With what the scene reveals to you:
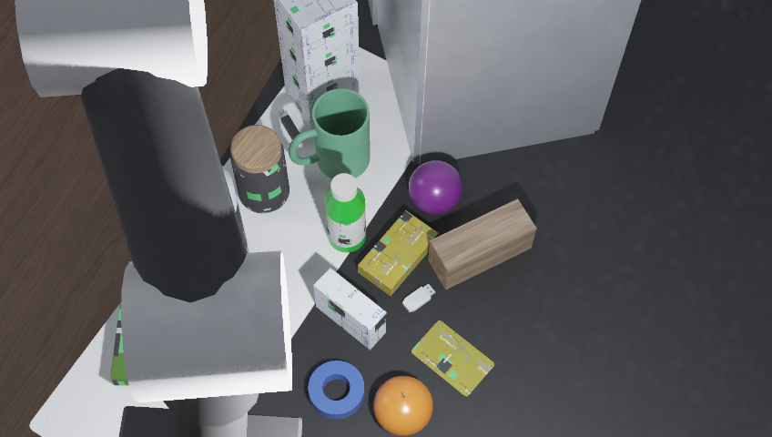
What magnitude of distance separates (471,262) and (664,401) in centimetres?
27.5

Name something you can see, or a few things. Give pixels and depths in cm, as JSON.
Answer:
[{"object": "block", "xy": [482, 244], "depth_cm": 140.0}]

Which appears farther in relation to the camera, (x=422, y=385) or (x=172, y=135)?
(x=422, y=385)

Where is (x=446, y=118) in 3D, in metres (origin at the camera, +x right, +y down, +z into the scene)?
(0.073, -0.120, 1.419)

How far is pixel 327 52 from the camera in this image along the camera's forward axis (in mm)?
1402

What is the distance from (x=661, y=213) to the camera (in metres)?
1.483

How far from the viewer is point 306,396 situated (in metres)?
1.375

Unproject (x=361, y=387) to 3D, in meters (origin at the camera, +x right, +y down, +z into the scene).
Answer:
(-0.028, 0.194, 1.360)

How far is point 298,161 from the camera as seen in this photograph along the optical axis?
146.3 centimetres

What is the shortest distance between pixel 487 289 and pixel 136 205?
777 mm

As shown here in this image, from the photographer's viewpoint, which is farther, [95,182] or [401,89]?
[95,182]

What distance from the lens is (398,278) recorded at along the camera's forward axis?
1.416 m

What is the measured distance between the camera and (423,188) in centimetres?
143.0

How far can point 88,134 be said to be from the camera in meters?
2.371

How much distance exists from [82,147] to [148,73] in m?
1.728

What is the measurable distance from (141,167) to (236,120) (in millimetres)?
1697

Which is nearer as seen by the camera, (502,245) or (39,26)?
(39,26)

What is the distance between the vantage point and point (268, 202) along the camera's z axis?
4.747 feet
